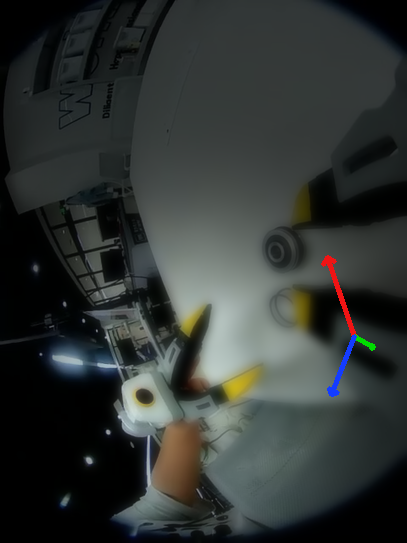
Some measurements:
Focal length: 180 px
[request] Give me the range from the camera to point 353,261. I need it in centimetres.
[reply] 10.9 centimeters
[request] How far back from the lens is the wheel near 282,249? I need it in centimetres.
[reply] 15.1 centimeters
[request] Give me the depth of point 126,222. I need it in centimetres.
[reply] 208.3 centimeters
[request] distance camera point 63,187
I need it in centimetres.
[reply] 173.6 centimeters
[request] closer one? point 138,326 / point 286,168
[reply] point 286,168
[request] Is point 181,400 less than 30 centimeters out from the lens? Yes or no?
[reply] yes
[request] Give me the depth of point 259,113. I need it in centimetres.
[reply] 13.9 centimeters
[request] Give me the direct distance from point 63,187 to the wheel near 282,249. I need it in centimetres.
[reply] 285.2 centimeters
